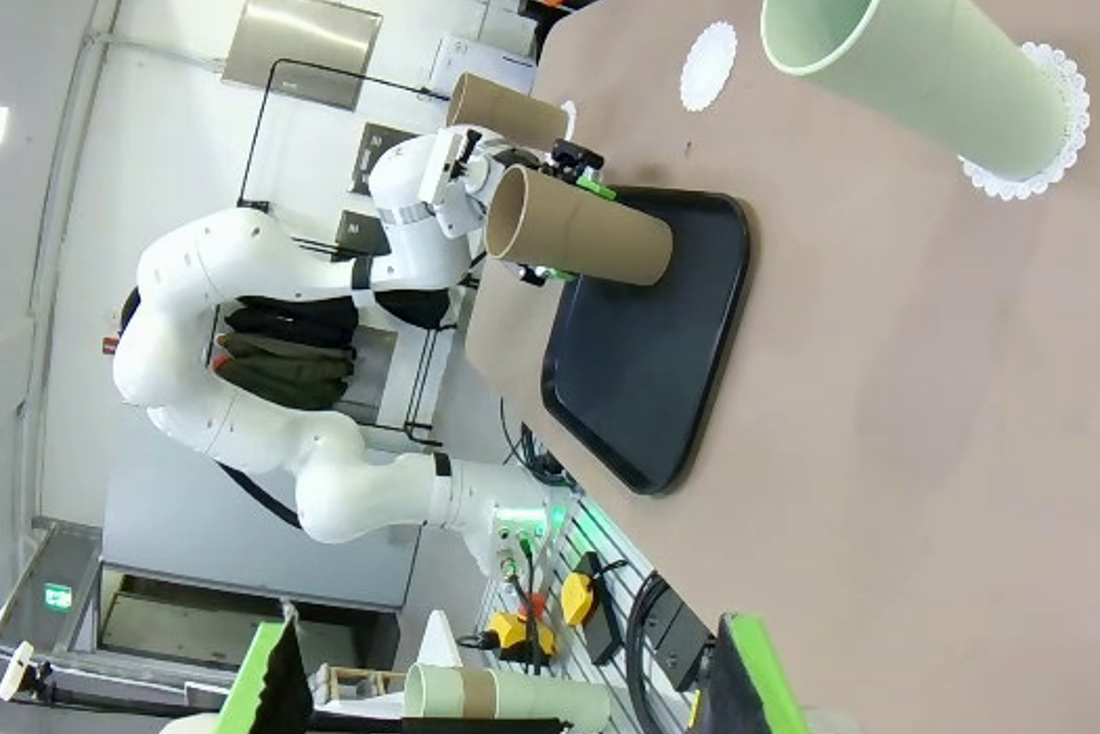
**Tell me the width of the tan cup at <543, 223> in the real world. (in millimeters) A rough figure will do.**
71 mm.

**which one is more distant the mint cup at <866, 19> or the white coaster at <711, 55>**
The white coaster.

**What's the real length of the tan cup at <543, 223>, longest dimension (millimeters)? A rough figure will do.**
171 mm.

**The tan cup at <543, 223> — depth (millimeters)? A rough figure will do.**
629 mm.

